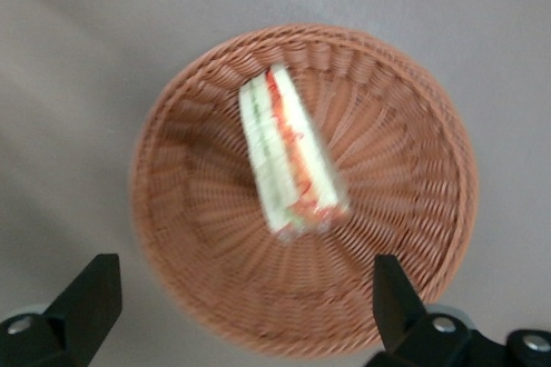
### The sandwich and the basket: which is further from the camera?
the basket

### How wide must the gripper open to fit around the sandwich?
55 mm

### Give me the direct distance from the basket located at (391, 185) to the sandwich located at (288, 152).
135 mm

